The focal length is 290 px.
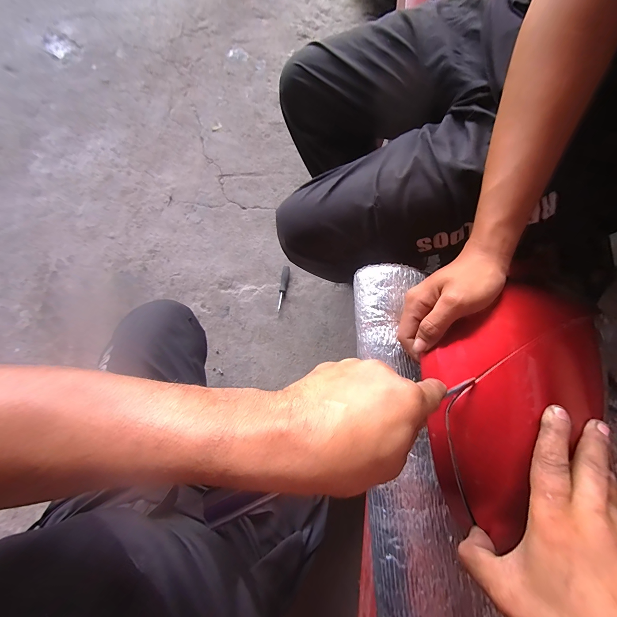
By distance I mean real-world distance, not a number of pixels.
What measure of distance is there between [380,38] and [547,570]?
2.136 feet

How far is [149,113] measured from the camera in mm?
1025

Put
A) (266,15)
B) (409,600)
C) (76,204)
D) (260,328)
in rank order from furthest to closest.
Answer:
1. (266,15)
2. (76,204)
3. (260,328)
4. (409,600)

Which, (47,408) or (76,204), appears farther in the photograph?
(76,204)

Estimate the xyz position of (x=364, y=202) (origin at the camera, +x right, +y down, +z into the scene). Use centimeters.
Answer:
(7.3, -14.0, 37.7)

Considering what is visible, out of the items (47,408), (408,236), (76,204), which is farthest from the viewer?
(76,204)

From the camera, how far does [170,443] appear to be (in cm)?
14.6

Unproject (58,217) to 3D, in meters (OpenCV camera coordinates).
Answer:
(-0.778, -0.284, 0.895)

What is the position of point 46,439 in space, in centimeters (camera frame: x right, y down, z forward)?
(-13.3, 6.6, 14.6)

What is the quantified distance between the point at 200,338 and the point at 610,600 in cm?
65.0

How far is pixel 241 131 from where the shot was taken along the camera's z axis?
1034 millimetres

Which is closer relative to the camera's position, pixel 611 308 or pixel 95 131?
pixel 611 308

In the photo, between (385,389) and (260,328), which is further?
(260,328)

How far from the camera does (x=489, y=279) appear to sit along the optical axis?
0.27 m

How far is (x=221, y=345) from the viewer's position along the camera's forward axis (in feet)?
2.66

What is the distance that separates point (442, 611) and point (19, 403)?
378 mm

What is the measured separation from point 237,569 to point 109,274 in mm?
830

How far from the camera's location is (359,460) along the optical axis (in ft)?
0.52

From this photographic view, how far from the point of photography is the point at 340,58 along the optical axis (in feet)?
1.57

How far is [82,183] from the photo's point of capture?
0.94 m

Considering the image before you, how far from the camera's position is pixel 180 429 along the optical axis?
14.9 cm

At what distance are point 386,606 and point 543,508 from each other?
0.19 m

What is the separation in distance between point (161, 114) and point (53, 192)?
453 millimetres
